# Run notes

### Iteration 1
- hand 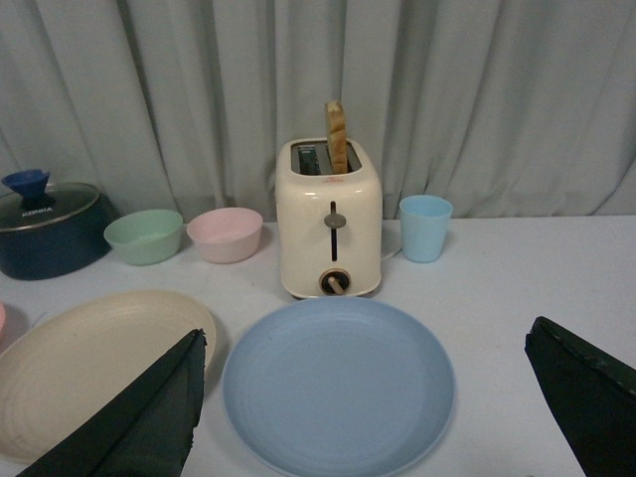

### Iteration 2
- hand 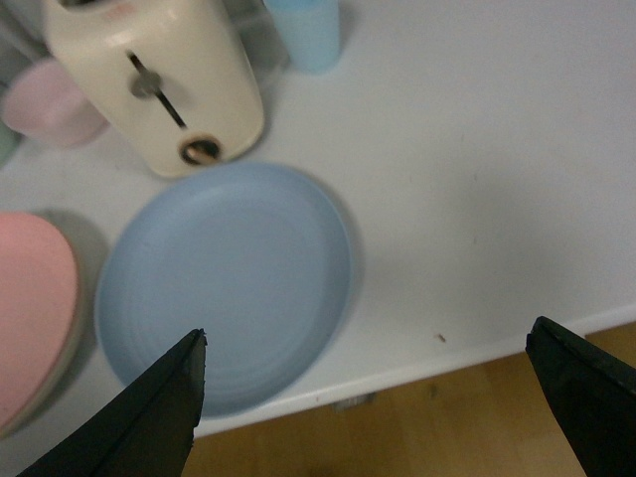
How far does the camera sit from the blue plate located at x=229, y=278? 0.344 metres
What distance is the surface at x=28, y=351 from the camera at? 0.346 metres
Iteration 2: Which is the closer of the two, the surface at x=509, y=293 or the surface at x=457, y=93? the surface at x=509, y=293
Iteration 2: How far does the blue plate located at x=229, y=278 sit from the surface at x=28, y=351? 0.190 metres
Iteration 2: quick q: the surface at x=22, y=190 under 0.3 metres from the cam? no
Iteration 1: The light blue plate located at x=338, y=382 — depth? 0.398 metres
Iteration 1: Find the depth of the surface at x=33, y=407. 0.376 metres
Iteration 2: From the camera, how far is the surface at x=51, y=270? 0.377 metres
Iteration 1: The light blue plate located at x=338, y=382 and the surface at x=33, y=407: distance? 0.295 metres
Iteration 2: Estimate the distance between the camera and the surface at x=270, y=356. 0.307 metres
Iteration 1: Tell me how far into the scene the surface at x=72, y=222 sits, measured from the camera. 0.562 metres
